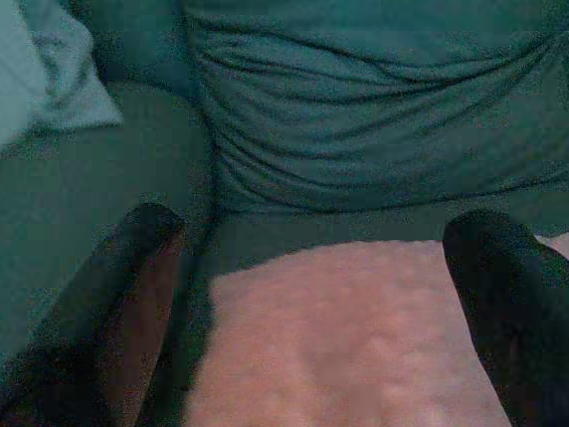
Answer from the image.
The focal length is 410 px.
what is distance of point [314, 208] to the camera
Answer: 0.491 m
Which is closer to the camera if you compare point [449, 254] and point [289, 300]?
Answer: point [449, 254]
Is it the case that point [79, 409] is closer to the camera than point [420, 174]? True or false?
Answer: true
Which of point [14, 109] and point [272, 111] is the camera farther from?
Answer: point [272, 111]
